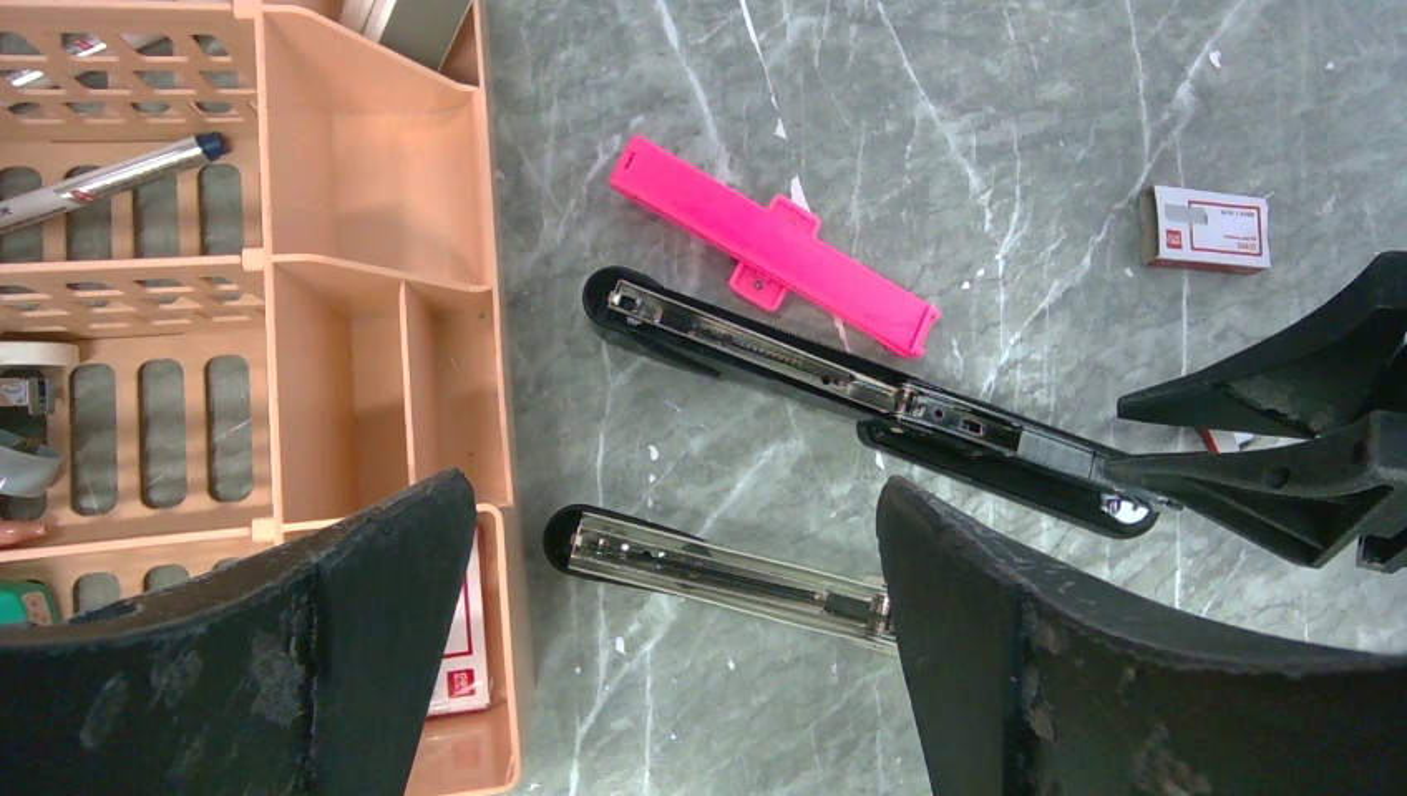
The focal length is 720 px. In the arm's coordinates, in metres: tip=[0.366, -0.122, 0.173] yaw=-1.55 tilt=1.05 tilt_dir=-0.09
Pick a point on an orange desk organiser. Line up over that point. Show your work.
Orange desk organiser: pixel (354, 302)
Where the gripper would land: (619, 500)
Offset right in the picture ≈ -0.102 m
Offset up in the picture ≈ 0.069 m
Picture right, in the arm's axes = (cos(yaw), sin(yaw)) = (cos(-1.55), sin(-1.55)) = (0.021, -1.000)
Picture up, in the arm's axes = (-sin(yaw), cos(yaw)) = (1.000, 0.021)
Move = offset right × picture right + offset up × picture up = -0.102 × (0.021, -1.000) + 0.069 × (1.000, 0.021) = (0.067, 0.103) m
New position = tip + move = (0.366, -0.122) + (0.067, 0.103) = (0.433, -0.019) m
Length of the move = √(0.067² + 0.103²) = 0.123 m
Lined up to begin with (within 0.02 m)? 0.123 ≥ 0.02, so no
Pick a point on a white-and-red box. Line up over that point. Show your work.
White-and-red box: pixel (1203, 228)
Where the gripper would land: (619, 500)
Offset right in the picture ≈ 0.294 m
Offset up in the picture ≈ 0.141 m
Picture right, in the arm's axes = (cos(yaw), sin(yaw)) = (cos(-1.55), sin(-1.55)) = (0.021, -1.000)
Picture up, in the arm's axes = (-sin(yaw), cos(yaw)) = (1.000, 0.021)
Move = offset right × picture right + offset up × picture up = 0.294 × (0.021, -1.000) + 0.141 × (1.000, 0.021) = (0.147, -0.291) m
New position = tip + move = (0.366, -0.122) + (0.147, -0.291) = (0.513, -0.413) m
Length of the move = √(0.147² + (-0.291)²) = 0.326 m
Lined up to begin with (within 0.02 m)? 0.326 ≥ 0.02, so no
